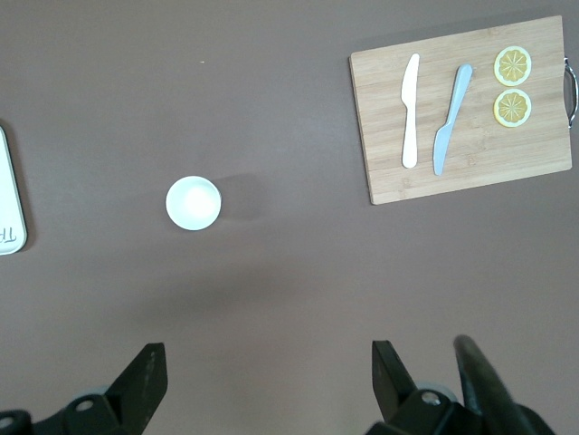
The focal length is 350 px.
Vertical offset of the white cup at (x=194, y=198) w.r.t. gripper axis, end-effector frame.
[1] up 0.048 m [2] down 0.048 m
1

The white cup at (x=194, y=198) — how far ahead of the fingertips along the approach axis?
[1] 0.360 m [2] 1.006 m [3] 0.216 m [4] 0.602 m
1

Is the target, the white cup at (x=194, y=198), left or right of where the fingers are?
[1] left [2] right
1

